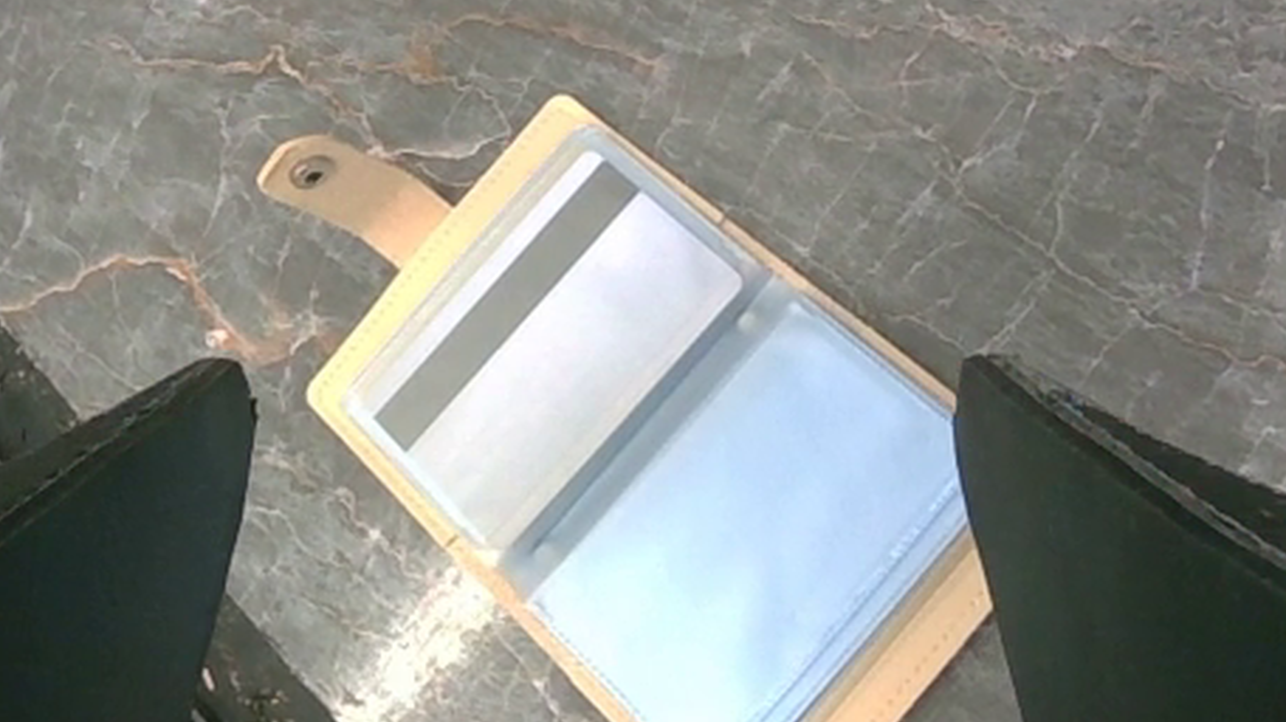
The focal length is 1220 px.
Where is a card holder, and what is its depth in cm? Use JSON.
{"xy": [647, 432], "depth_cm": 27.9}
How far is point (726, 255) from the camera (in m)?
0.29
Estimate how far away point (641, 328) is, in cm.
28.6
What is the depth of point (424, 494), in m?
0.29
